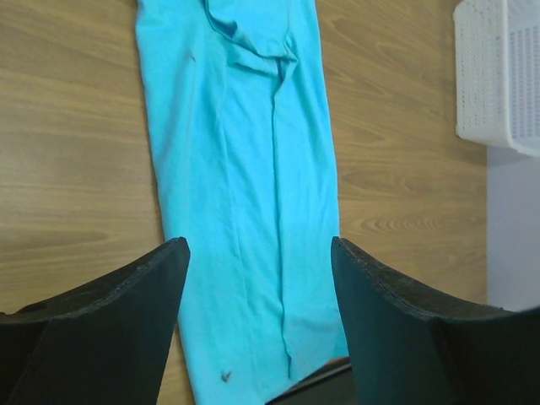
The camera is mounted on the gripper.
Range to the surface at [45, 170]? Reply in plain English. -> The camera is separated from the surface at [45, 170] by 9.8 inches.
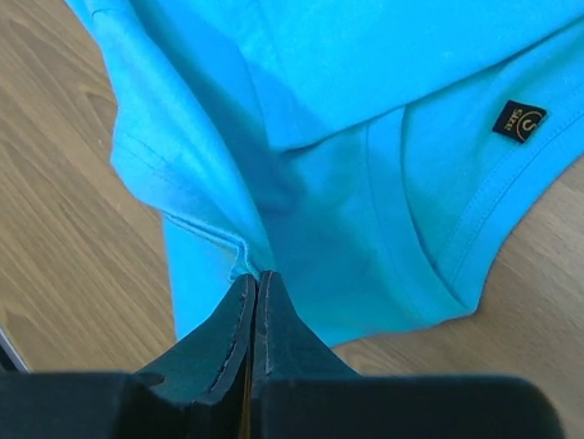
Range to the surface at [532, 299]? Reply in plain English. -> The camera is separated from the surface at [532, 299] by 8.7 inches.
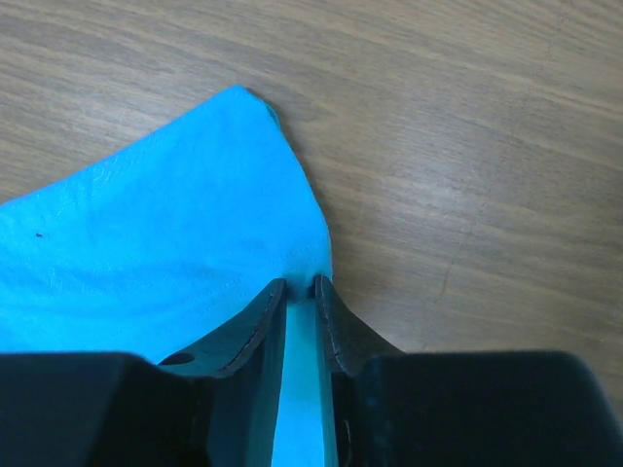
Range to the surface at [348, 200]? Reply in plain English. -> The camera is separated from the surface at [348, 200] by 6.4 inches.
